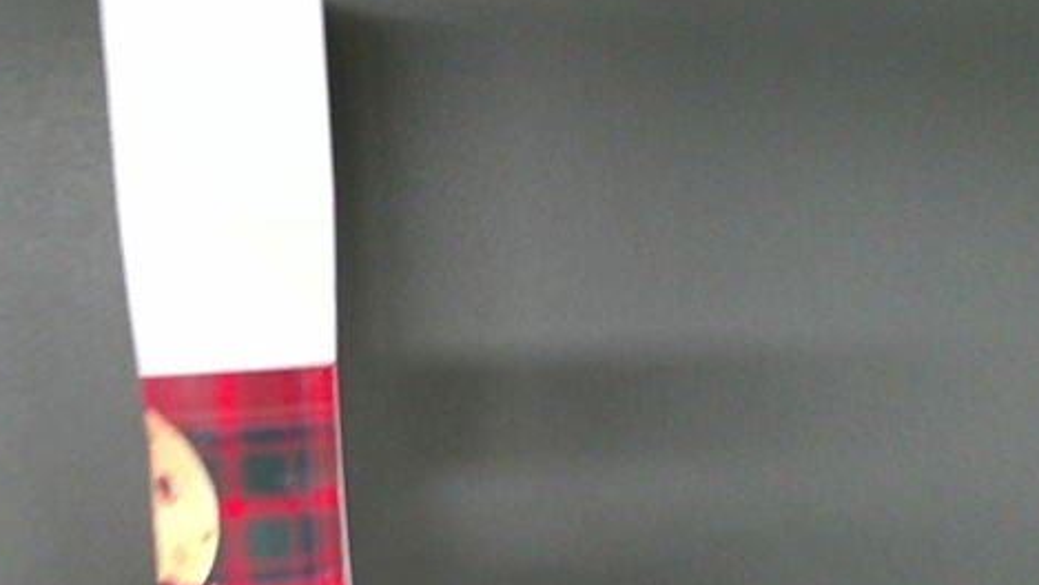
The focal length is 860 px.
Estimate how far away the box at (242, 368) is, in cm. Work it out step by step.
Actual span ≈ 3.7 cm
Endpoints: (140, 376), (337, 362)
Span in the image = √((337 - 140)² + (376 - 362)²) = 197 px
Distance = focal length · actual span / span in the image = 860 · 3.7 / 197 = 16.2 cm
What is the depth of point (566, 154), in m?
0.25
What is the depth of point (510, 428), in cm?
25.4
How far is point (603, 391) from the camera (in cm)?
25.4
